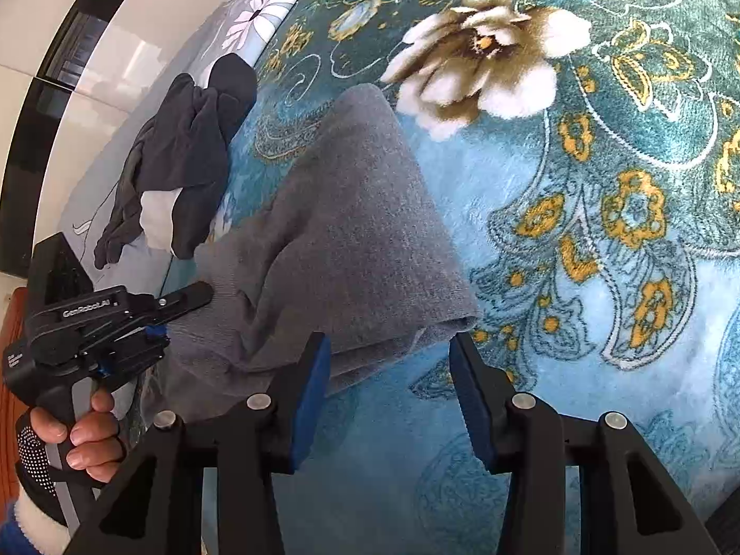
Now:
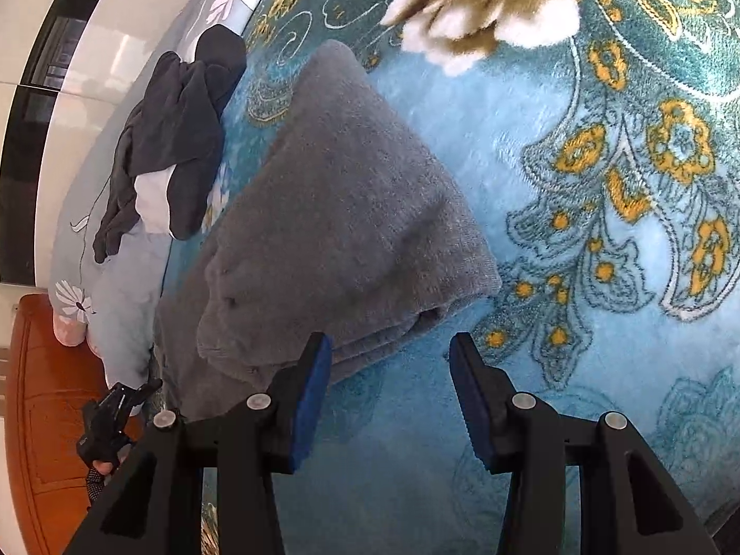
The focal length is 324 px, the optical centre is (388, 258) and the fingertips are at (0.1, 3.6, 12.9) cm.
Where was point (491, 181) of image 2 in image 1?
[460, 241]
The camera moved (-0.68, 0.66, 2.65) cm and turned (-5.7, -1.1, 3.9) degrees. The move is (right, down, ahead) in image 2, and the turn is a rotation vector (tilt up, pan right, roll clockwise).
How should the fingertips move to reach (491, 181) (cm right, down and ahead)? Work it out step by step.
In image 1: (460, 241)
Lens distortion: too large to triangulate
Estimated depth ≈ 14.0 cm
Right of the camera ≈ 4.7 cm
Down from the camera ≈ -3.5 cm
Offset = (right, down, depth) − fingertips = (4.7, -3.5, 14.0) − (0.1, 3.6, 12.9) = (4.6, -7.1, 1.1) cm
Between the fingers? no
